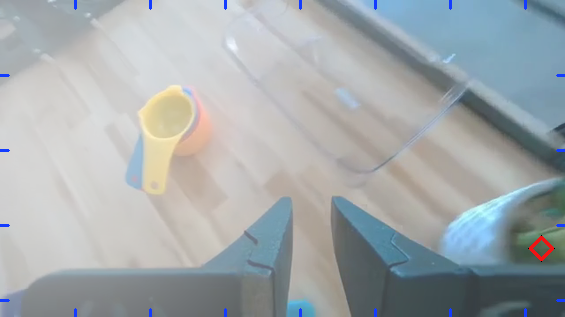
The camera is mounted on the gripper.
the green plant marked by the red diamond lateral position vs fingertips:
right 7 in
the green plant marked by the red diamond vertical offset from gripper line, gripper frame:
down 3 in
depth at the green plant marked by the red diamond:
8 in
